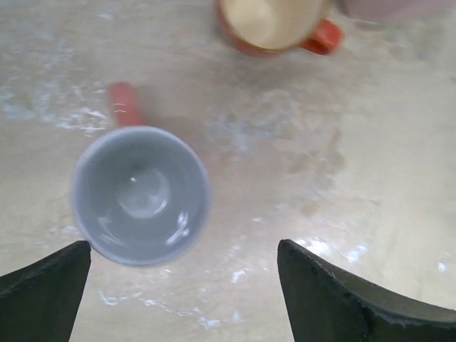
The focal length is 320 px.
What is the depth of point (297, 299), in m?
0.119
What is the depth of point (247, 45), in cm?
18.2
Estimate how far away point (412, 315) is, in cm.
6.1
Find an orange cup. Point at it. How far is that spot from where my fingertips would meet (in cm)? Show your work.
Where the fingertips would meet: pixel (183, 248), depth ≈ 14.8 cm
Orange cup: pixel (262, 26), depth ≈ 23.0 cm
Forward = object depth − fingertip depth = 23.0 − 14.8 = 8.2 cm
Right of the fingertips ≈ 5.4 cm
Down from the fingertips ≈ -14.9 cm
Total distance = √(forward² + right² + down²) = √(8.2² + 5.4² + (-14.9)²) = 17.8 cm
